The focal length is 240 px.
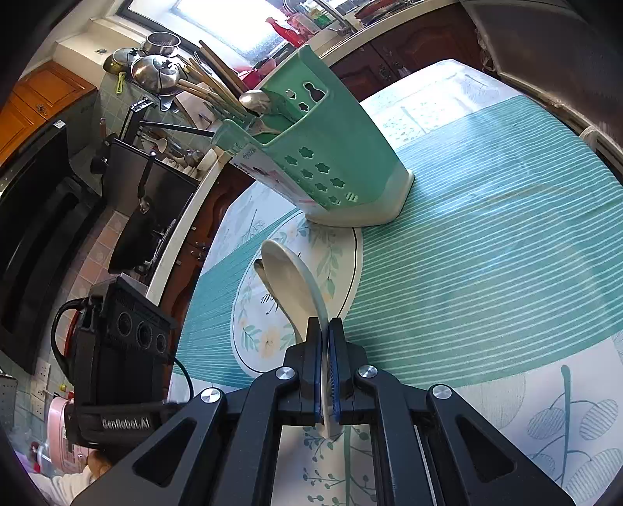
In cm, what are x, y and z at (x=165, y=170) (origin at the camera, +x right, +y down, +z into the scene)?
(-76.7, -48.2, 93.3)

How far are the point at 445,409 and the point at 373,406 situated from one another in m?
0.02

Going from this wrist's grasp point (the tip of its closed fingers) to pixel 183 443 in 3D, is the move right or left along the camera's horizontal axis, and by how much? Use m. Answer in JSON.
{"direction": "left", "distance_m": 0.041}

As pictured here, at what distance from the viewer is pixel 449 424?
0.160 feet

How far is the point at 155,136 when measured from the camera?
110.1 centimetres

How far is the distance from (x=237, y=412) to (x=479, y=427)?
0.07 m

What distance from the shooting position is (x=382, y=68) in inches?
26.09

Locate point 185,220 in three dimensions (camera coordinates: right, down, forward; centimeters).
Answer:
(-50.2, -17.6, 77.9)

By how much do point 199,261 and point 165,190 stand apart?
1.916ft

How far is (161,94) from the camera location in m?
0.92

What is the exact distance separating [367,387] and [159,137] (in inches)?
68.07

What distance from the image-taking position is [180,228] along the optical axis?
750 millimetres

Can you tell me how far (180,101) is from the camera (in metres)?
0.93

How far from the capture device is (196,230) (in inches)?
31.83

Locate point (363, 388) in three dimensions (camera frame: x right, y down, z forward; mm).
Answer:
(15, 42, 74)

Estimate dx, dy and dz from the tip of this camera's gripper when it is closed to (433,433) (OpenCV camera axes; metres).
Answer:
(0.033, 0.013, -0.077)

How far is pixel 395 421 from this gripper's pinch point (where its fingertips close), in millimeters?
79

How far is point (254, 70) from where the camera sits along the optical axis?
124.9cm

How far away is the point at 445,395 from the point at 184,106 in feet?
5.08

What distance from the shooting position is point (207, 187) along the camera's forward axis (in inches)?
36.41
